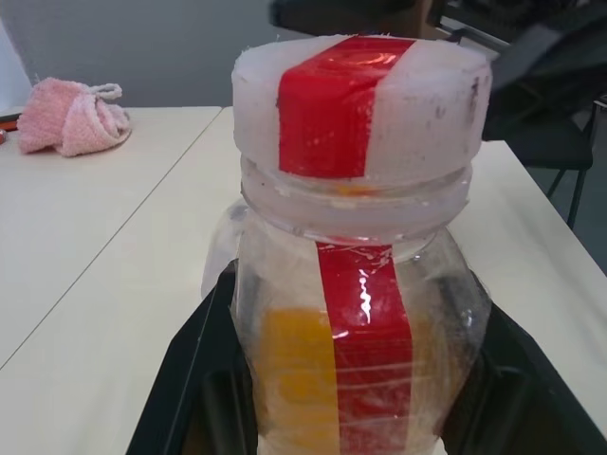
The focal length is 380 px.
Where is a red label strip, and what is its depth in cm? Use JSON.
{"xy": [367, 317], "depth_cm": 5.6}
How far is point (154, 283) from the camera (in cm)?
28.6
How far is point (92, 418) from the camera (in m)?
0.20
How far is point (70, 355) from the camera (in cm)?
23.6
